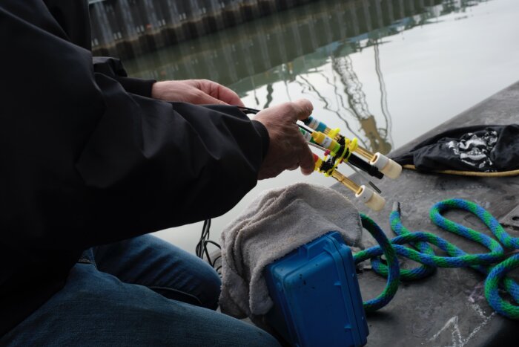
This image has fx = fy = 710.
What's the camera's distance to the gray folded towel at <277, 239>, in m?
1.41
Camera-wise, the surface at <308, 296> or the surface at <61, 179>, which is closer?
surface at <61, 179>
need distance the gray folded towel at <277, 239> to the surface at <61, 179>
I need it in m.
0.48
